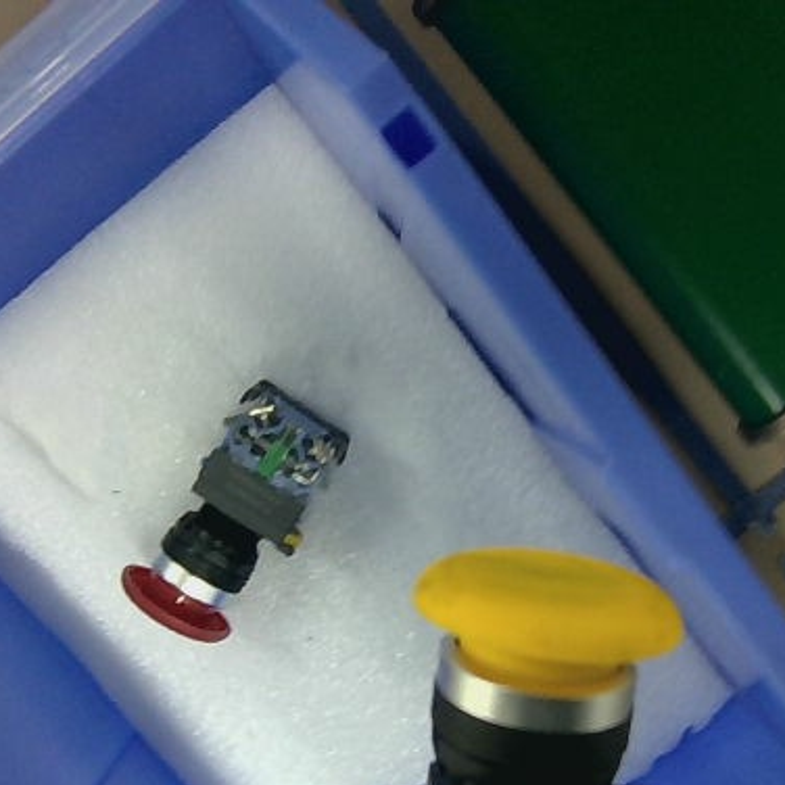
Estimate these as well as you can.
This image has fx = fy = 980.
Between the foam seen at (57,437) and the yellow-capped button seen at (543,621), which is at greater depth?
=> That's the foam.
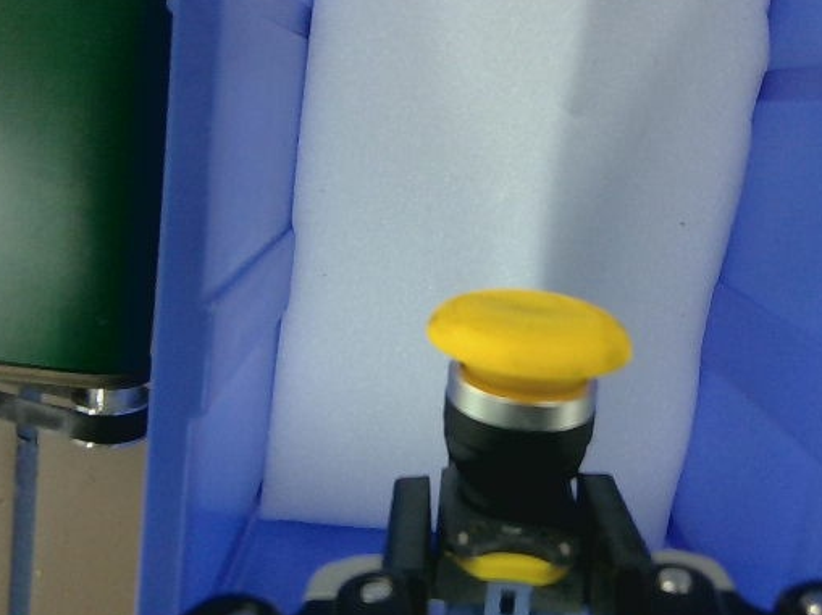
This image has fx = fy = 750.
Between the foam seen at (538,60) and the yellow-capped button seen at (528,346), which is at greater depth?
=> That's the foam.
